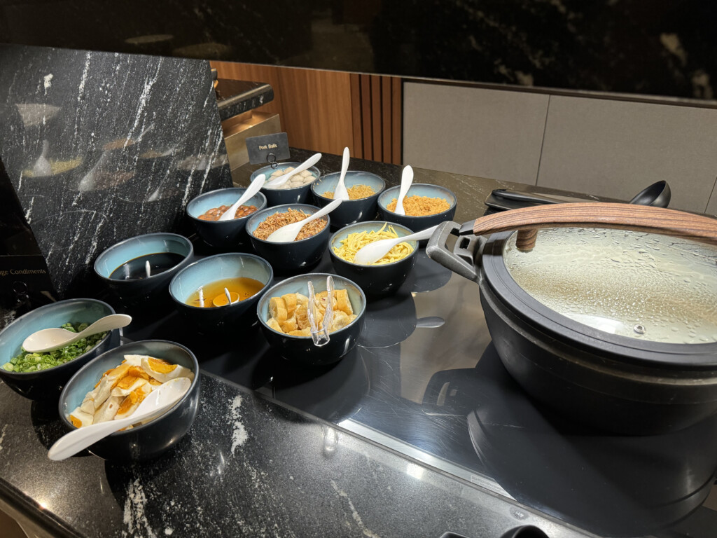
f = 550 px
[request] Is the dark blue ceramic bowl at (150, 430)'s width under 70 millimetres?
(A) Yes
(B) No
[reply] B
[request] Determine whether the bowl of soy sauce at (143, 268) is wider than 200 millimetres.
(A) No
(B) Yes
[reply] A
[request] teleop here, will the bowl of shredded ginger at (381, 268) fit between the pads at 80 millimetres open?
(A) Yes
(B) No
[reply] B
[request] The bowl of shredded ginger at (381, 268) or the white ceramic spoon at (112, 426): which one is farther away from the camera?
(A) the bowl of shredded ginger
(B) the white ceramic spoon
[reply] A
